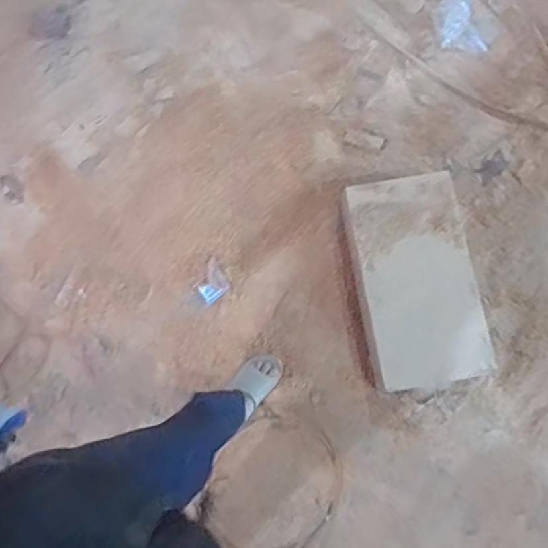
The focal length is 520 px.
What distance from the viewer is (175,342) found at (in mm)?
1404

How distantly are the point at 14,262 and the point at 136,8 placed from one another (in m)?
0.896

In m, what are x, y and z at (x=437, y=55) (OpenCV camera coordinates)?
(0.512, -0.683, 1.630)

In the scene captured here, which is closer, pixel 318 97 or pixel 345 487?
pixel 345 487

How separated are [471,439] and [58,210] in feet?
4.229

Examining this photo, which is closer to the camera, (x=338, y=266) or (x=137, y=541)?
(x=137, y=541)

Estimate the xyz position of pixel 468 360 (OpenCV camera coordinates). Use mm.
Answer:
(480, 213, 1286)

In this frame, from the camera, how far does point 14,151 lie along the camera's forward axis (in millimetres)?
1543

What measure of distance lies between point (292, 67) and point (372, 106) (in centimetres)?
27.9

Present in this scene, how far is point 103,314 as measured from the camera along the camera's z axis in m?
1.416

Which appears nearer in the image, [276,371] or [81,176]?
[276,371]

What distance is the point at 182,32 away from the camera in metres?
1.646

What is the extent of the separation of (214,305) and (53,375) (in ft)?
1.543

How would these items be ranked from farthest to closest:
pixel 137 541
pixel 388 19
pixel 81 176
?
pixel 388 19 → pixel 81 176 → pixel 137 541

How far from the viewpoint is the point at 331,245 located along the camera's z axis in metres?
1.449

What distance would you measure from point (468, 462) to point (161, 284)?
0.943 m

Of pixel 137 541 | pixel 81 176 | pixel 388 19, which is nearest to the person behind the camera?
pixel 137 541

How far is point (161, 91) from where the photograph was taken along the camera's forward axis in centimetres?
156.7

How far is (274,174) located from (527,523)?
113.1 centimetres

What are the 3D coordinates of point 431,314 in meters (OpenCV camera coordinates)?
(0.395, 0.102, 1.312)

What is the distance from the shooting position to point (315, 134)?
1.540 meters

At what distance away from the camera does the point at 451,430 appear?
136.8 cm

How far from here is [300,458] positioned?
4.469ft
